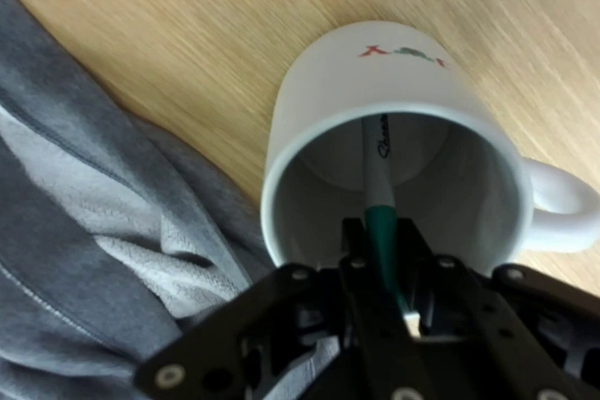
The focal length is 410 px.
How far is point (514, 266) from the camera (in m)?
0.122
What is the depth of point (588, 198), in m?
0.159
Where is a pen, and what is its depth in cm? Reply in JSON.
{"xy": [377, 167], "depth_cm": 17.2}
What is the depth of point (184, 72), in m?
0.209
